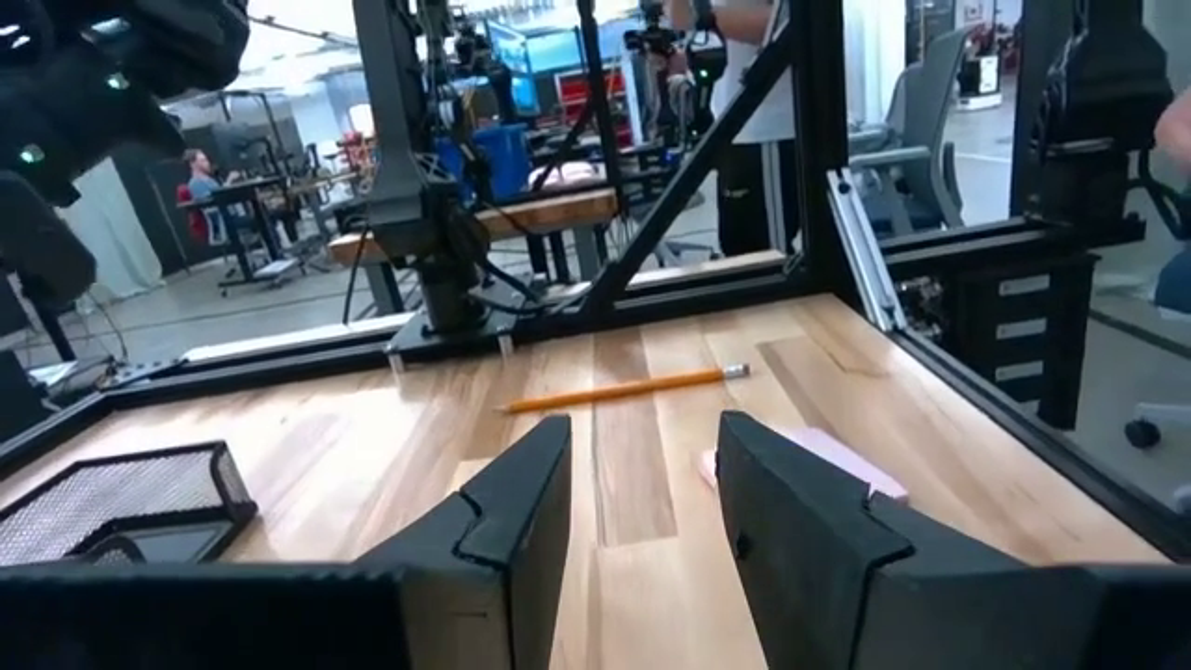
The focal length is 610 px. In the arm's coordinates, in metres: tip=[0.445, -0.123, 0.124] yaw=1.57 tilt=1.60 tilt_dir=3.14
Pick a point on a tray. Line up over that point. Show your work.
Tray: at (151, 505)
Spot straight below the gripper: below the image
Error right in the image ≈ -0.314 m
Error up in the image ≈ 0.222 m
Image right, in the arm's axes = (cos(yaw), sin(yaw)) = (cos(1.57), sin(1.57)) = (0.001, 1.000)
Image up, in the arm's axes = (-sin(yaw), cos(yaw)) = (-1.000, 0.001)
Move = error right * image right + error up * image up = -0.314 * (0.001, 1.000) + 0.222 * (-1.000, 0.001) = (-0.222, -0.314) m
Target = tip + move = (0.445, -0.123) + (-0.222, -0.314) = (0.223, -0.437) m
Length of the move = sqrt((-0.222)^2 + (-0.314)^2) = 0.385 m
Lined up to begin with (within 0.02 m)? 0.385 >= 0.02, so no
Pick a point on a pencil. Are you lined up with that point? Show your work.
Pencil: at (639, 388)
Spot straight below the gripper: below the image
Error right in the image ≈ -0.004 m
Error up in the image ≈ 0.315 m
Image right, in the arm's axes = (cos(yaw), sin(yaw)) = (cos(1.57), sin(1.57)) = (0.001, 1.000)
Image up, in the arm's axes = (-sin(yaw), cos(yaw)) = (-1.000, 0.001)
Move = error right * image right + error up * image up = -0.004 * (0.001, 1.000) + 0.315 * (-1.000, 0.001) = (-0.315, -0.004) m
Target = tip + move = (0.445, -0.123) + (-0.315, -0.004) = (0.130, -0.127) m
Length of the move = sqrt((-0.315)^2 + (-0.004)^2) = 0.315 m
Lined up (within 0.02 m)? 0.315 >= 0.02, so no
